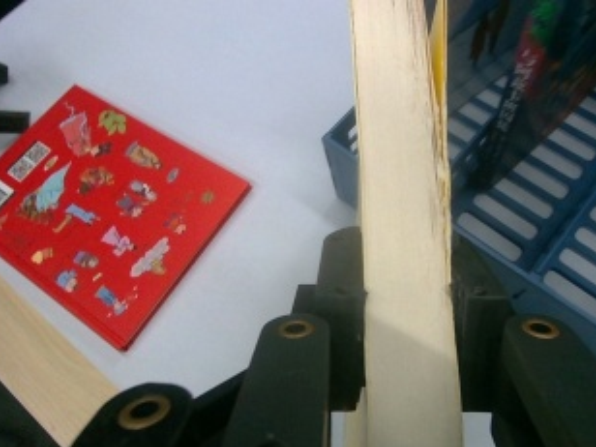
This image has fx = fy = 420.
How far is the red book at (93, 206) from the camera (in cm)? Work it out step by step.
Real size ≈ 17.2 cm
Edges: (35, 281), (155, 129)
Size in pixels = √((155 − 35)² + (281 − 129)²) = 194 px
Depth = focal length × real size ÷ size in pixels = 420 × 17.2 ÷ 194 = 37.2 cm
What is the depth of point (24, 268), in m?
0.369
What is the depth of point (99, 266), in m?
0.363
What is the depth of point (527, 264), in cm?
33.3
